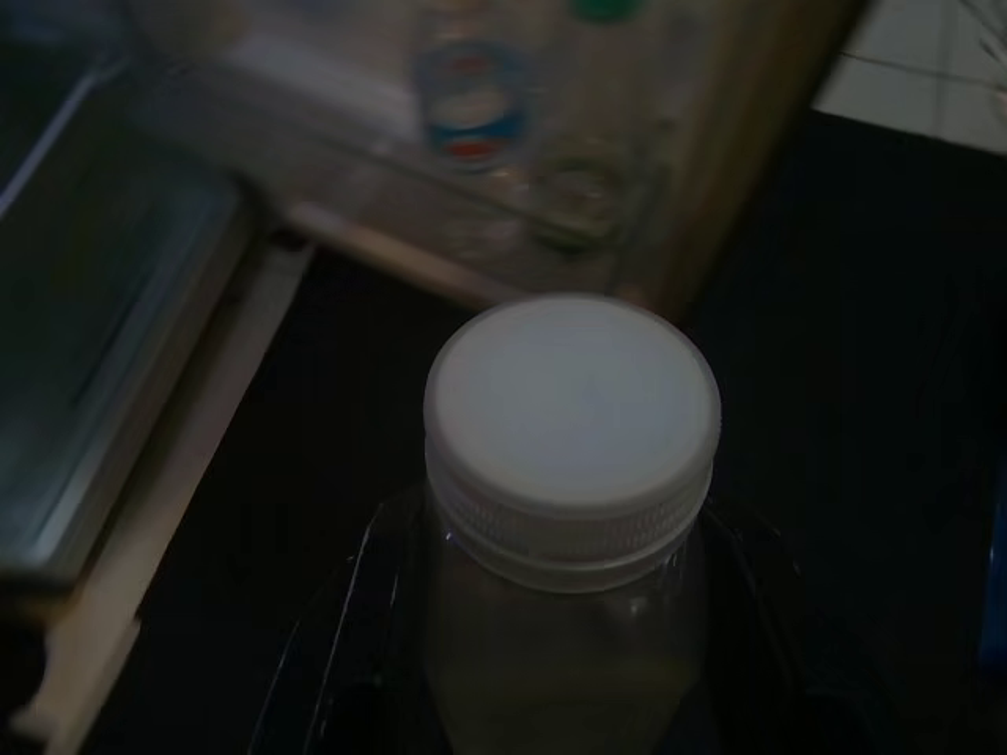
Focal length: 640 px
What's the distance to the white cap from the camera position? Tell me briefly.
That's 7.3 cm.

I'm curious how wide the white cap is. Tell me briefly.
About 3.2 cm across.

